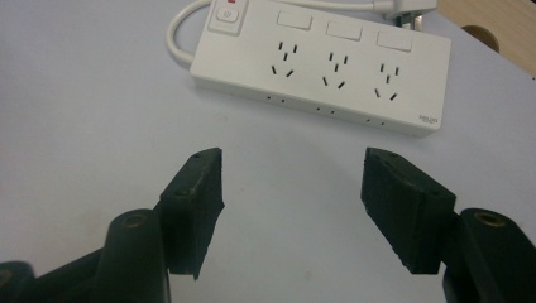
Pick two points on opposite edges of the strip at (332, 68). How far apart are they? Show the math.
Real size ≈ 21.7 cm
Endpoints: (190, 68), (448, 68)
Size in pixels = 448 - 190 = 258 px
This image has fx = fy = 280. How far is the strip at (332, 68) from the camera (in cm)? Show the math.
Depth = focal length · real size / size in pixels = 280 · 21.7 / 258 = 23.6 cm
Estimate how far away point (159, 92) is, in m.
0.253
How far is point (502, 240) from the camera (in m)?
0.060
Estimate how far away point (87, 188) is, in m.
0.237
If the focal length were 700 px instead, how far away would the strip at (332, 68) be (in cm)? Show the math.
Depth = focal length · real size / size in pixels = 700 · 21.7 / 258 = 58.9 cm
